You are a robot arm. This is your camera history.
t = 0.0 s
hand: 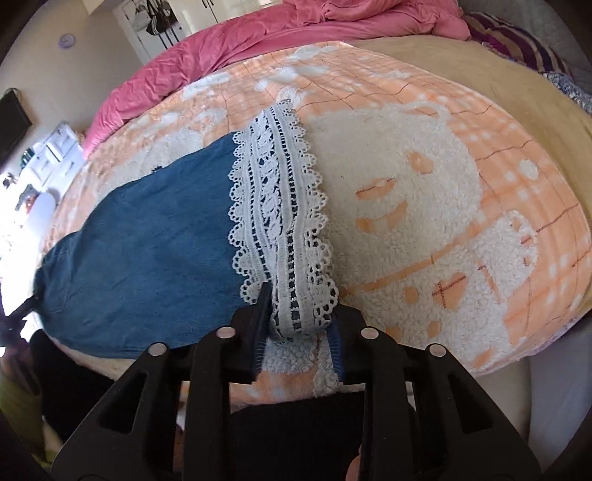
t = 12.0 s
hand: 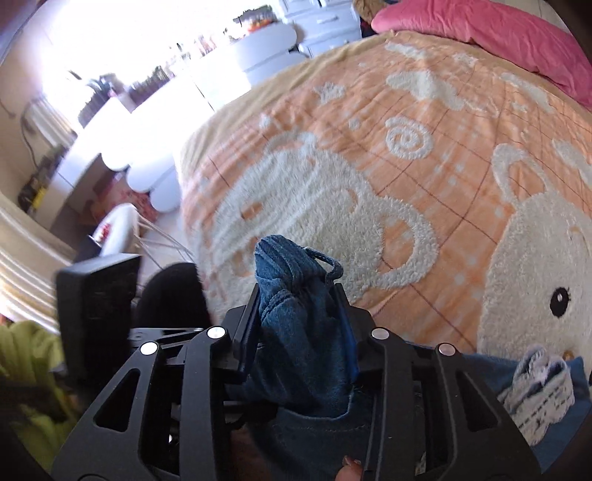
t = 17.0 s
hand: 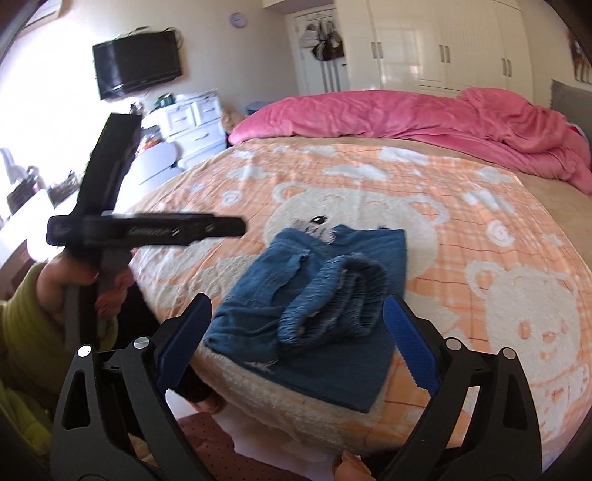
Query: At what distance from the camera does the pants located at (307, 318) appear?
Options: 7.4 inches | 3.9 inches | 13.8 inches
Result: 7.4 inches
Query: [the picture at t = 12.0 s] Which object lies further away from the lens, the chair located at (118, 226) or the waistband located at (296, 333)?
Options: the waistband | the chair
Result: the chair
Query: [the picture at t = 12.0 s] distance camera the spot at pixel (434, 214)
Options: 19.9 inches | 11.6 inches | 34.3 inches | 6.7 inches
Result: 6.7 inches
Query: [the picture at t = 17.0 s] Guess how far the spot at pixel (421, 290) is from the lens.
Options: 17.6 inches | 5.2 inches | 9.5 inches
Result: 9.5 inches
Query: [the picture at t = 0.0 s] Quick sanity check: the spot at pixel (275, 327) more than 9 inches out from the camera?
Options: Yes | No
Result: No
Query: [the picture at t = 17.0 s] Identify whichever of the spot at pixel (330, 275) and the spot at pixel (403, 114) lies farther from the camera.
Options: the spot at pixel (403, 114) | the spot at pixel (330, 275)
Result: the spot at pixel (403, 114)
